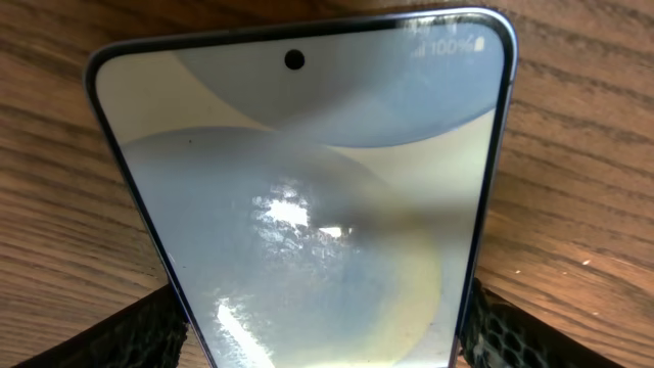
Is 0.1 m more than the distance from the fingertips to the phone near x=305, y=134? True or false? Answer: true
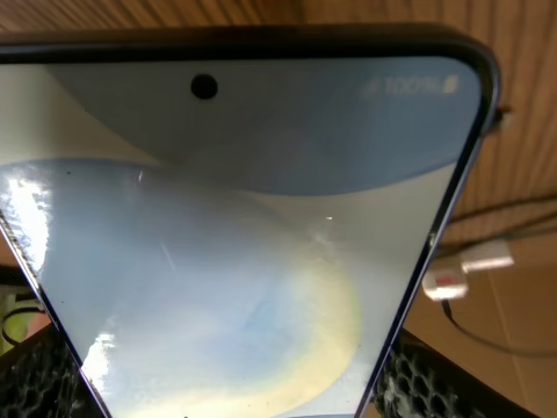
Is 0.04 m more than the distance from the fingertips to the phone? True or false? Answer: false
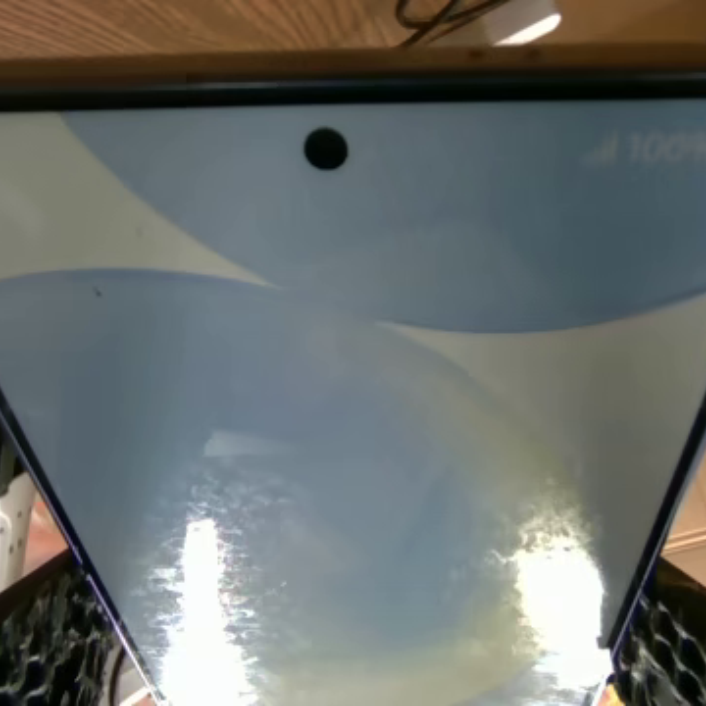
Is 0.1 m more than the distance from the fingertips to the phone? True or false? Answer: true
